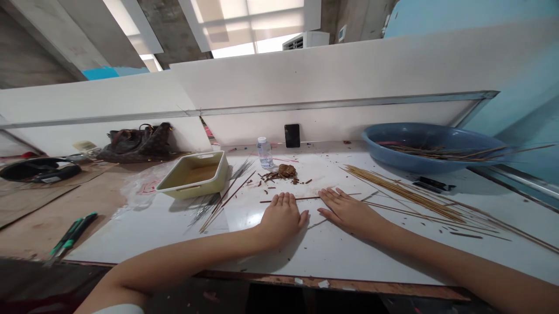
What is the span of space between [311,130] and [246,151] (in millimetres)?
395

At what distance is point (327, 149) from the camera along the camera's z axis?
0.705 meters

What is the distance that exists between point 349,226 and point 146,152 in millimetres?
943

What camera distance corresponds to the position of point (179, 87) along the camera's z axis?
0.573m

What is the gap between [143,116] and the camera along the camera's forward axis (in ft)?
2.320

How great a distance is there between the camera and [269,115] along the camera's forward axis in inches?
25.37

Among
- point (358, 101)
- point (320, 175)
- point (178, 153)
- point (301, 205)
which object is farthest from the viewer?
point (178, 153)

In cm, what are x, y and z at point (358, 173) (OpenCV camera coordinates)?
(31.9, 8.3, 52.3)

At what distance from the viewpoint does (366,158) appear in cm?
61.5

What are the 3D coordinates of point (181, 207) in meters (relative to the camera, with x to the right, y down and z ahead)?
(-0.319, 0.225, 0.453)

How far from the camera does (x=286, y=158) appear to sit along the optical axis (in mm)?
654

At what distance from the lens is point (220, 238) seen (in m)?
0.263

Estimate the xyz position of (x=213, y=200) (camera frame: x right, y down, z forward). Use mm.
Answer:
(-215, 196, 460)

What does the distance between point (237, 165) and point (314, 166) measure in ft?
1.179

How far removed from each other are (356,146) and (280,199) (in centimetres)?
56.5

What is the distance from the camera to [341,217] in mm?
324

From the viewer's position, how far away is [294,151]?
0.717m

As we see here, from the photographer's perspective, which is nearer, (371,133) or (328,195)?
(328,195)

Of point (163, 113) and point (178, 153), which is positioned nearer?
point (163, 113)

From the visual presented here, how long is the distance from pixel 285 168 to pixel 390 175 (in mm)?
391

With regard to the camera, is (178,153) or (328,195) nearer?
(328,195)

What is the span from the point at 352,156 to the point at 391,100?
1.109ft

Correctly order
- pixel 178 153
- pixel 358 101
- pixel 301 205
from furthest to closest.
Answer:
pixel 178 153
pixel 358 101
pixel 301 205
